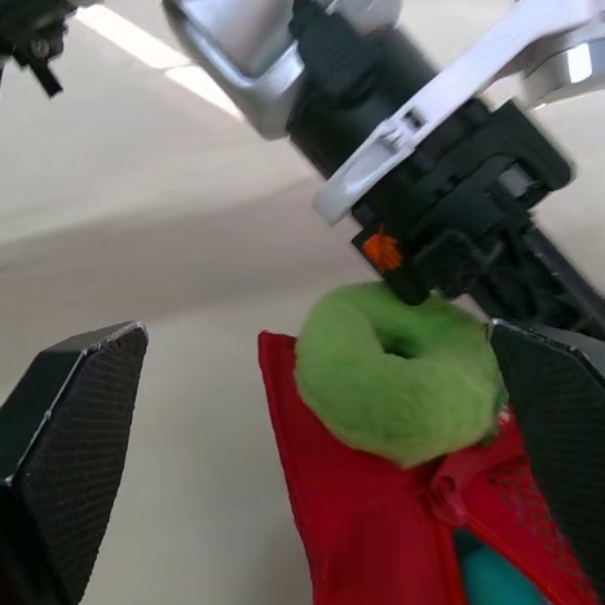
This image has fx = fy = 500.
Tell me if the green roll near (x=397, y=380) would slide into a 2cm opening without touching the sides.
No.
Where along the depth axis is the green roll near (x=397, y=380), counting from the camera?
118mm.
